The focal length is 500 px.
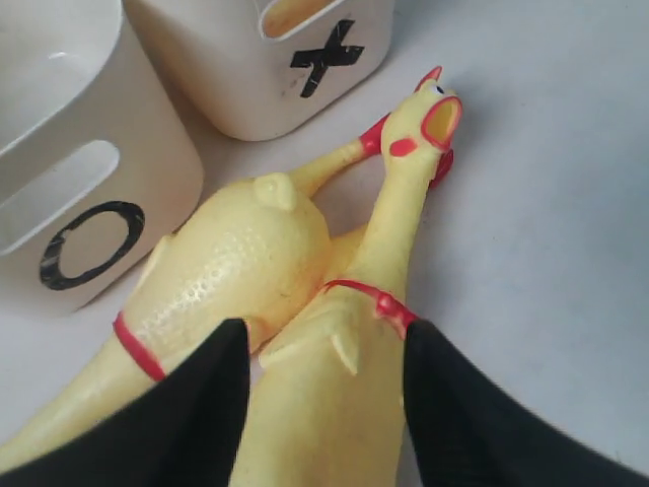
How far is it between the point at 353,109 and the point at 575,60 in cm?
16.0

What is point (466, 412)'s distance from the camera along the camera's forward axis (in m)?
0.078

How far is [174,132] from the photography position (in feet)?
0.969

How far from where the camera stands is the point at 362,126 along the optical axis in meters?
0.360

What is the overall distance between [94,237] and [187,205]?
0.069 metres

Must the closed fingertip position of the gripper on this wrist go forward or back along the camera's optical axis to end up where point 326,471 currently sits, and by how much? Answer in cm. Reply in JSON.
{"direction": "forward", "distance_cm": 7.7}

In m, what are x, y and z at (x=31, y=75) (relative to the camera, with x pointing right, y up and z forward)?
(-0.243, 0.121, 0.422)

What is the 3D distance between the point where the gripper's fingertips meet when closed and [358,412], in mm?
110

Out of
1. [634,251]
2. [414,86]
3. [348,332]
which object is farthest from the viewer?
[414,86]

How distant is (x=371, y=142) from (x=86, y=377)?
218 millimetres

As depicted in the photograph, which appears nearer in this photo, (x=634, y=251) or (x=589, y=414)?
(x=589, y=414)

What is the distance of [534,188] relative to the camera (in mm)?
320

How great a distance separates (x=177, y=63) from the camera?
11.64 inches

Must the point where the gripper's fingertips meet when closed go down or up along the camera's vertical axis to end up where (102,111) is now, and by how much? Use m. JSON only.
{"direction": "up", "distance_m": 0.083}

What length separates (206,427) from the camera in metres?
0.084

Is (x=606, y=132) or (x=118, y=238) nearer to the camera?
(x=118, y=238)

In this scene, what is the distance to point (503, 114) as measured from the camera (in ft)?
1.138

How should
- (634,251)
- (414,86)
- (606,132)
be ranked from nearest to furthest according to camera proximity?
(634,251)
(606,132)
(414,86)

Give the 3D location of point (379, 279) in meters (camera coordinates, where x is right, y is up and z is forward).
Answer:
(0.029, -0.030, 0.256)

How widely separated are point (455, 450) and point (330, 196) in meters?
0.264

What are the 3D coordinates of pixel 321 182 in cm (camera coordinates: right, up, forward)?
(-0.1, 2.5, 32.8)

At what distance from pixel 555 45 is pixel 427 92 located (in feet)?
0.448

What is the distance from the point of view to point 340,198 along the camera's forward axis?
337 millimetres

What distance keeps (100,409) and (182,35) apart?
0.650ft

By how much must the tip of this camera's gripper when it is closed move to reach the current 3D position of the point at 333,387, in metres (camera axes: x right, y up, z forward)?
(0.002, -0.039, 0.093)

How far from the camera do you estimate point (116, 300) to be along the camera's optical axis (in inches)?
12.90

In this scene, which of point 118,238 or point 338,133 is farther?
point 338,133
